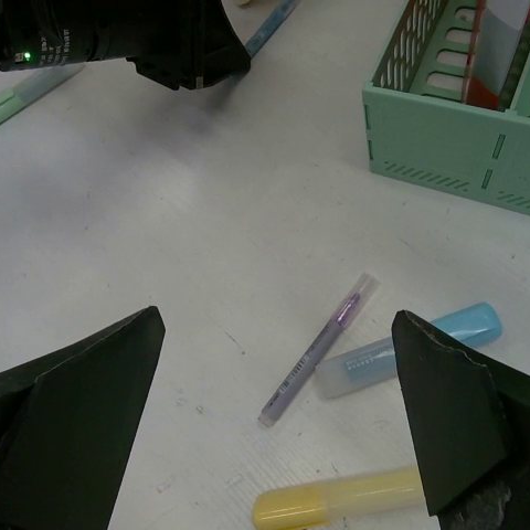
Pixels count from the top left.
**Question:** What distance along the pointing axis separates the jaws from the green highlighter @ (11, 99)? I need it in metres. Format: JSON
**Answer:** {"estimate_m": 0.324}

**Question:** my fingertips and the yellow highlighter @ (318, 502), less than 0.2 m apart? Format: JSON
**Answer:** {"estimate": true}

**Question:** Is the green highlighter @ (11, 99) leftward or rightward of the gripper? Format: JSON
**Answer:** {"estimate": "left"}

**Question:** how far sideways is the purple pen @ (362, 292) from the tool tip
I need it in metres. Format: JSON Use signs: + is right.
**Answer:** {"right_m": 0.052}

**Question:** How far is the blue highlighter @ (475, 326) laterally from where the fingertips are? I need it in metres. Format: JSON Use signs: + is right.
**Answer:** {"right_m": 0.115}

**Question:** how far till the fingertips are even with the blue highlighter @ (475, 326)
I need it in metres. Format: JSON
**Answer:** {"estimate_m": 0.058}

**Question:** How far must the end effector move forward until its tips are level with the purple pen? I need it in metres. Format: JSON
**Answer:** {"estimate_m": 0.097}

